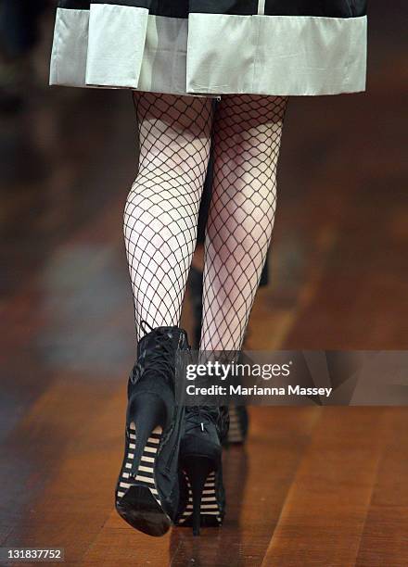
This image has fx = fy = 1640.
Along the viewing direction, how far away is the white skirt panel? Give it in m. 2.35 m
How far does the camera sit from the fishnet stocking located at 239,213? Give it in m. 2.62 m
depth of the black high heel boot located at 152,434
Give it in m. 2.30 m
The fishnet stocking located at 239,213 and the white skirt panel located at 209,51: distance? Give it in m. 0.35 m
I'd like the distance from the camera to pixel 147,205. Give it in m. 2.43 m
